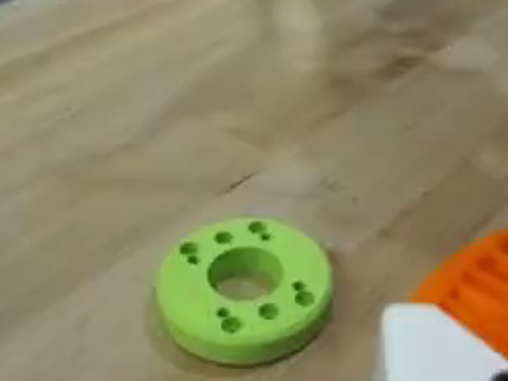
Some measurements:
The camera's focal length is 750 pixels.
<question>Find the true width of the green disc at pixel (244, 275).</question>
<answer>0.086m</answer>
<question>How far into the scene is the green disc at pixel (244, 275), counting from the camera?</question>
<answer>0.398m</answer>
